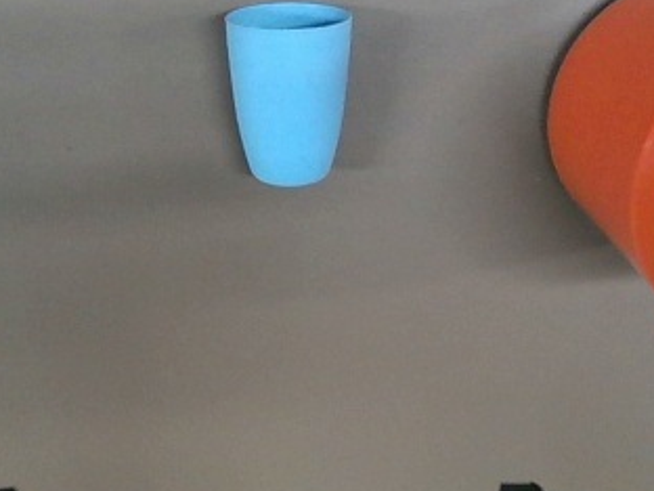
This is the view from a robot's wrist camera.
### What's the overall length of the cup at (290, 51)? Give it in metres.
close to 0.119 metres

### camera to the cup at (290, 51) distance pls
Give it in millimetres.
473 millimetres.

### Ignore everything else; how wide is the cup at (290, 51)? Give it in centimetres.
6.9 centimetres wide.

